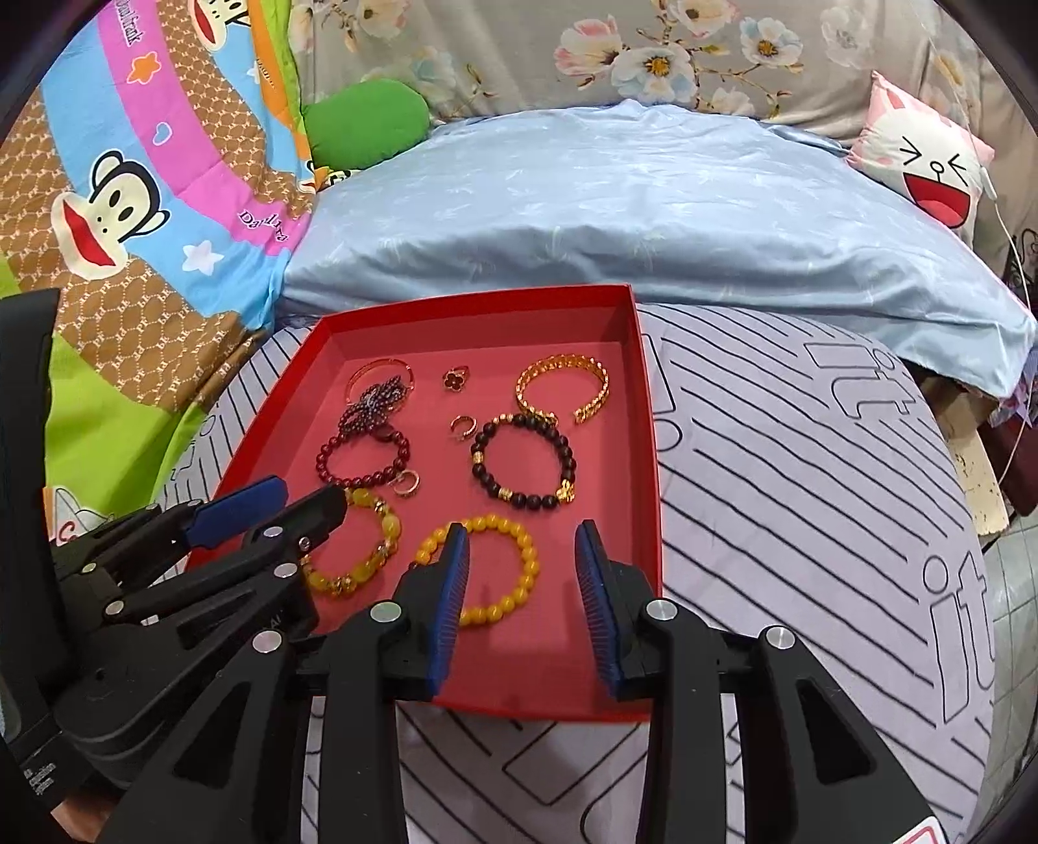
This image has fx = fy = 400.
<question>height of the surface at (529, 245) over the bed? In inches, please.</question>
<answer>0.7 inches</answer>
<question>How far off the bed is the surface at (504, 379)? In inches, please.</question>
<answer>0.0 inches</answer>
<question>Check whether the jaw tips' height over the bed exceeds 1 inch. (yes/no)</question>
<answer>yes</answer>
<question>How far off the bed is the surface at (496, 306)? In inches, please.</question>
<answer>1.4 inches</answer>
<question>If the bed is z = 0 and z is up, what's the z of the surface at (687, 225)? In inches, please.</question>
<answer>1.2 inches</answer>
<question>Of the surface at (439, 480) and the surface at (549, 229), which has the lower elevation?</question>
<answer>the surface at (439, 480)</answer>
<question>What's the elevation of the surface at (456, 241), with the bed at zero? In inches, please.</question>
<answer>1.1 inches</answer>
